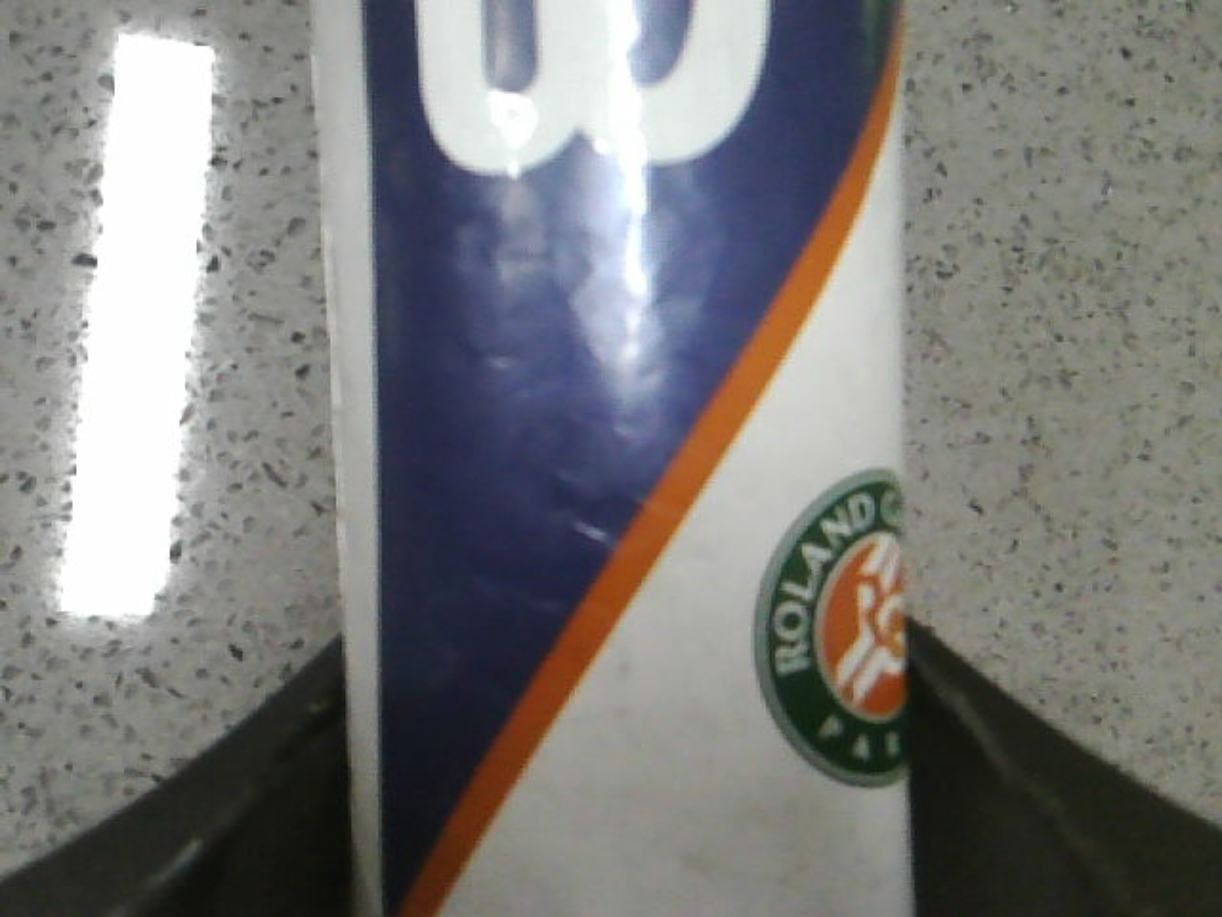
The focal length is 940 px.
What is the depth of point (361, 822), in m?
0.08
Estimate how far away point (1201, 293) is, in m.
0.21
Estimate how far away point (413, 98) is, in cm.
7.4
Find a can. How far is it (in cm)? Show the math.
Location: (613, 214)
Endpoints: (339, 461), (900, 454)
Size in the image = √((900 − 339)² + (461 − 454)²) = 561 px
Real size ≈ 4.9 cm
Distance = focal length × real size / size in the image = 940 × 4.9 / 561 = 8.2 cm
